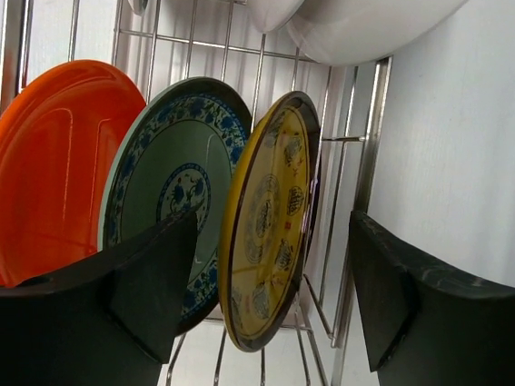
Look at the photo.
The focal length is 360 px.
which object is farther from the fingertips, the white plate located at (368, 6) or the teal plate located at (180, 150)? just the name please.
the white plate
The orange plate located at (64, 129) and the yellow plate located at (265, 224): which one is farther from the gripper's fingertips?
the orange plate
